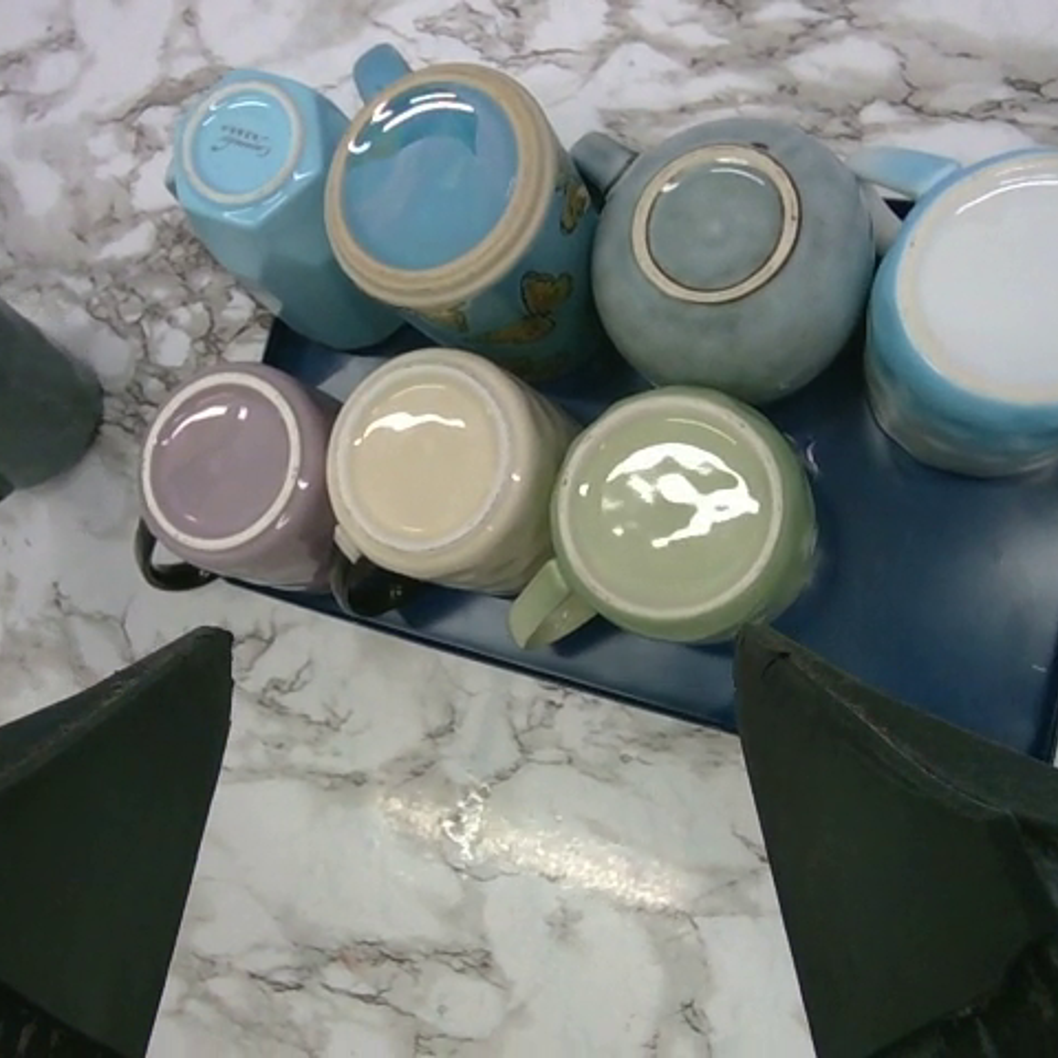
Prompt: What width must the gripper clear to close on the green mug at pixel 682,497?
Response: 84mm

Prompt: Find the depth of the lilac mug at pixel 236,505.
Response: 328mm

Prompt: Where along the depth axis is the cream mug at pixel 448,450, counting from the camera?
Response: 305mm

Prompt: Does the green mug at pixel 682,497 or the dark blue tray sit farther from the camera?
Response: the dark blue tray

